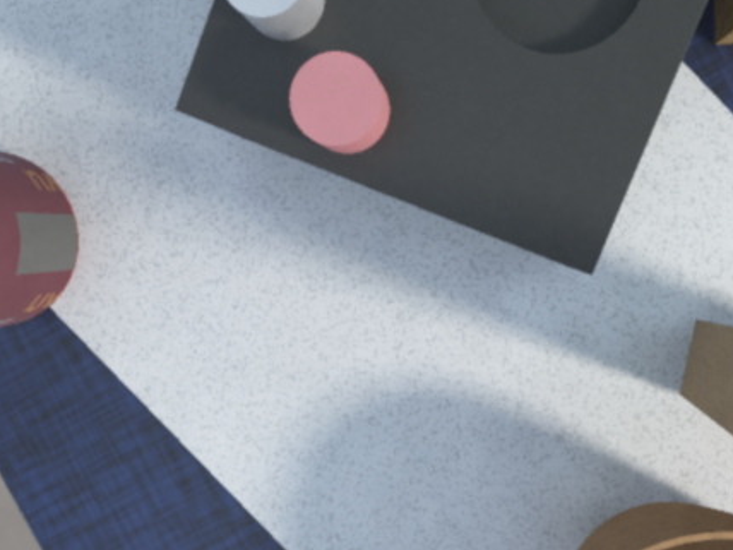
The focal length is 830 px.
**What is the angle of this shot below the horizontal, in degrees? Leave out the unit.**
82

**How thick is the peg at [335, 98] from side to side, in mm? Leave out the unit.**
24

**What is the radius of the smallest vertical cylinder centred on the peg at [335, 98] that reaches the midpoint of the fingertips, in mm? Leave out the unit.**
68

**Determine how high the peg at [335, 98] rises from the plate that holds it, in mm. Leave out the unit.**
21

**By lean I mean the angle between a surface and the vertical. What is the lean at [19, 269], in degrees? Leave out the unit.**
0

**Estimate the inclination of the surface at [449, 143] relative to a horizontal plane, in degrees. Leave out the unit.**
0

